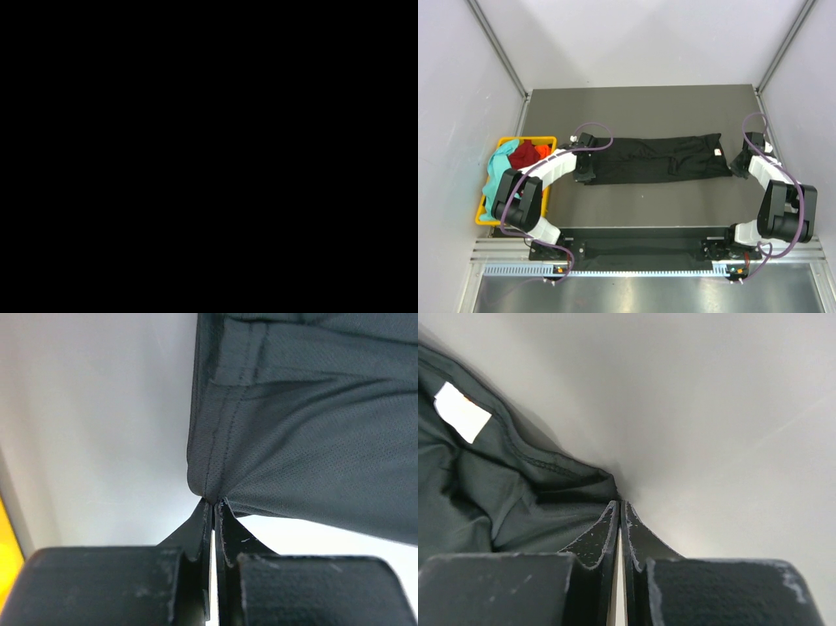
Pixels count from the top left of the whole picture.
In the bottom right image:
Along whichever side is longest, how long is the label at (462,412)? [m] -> It's 0.034 m long.
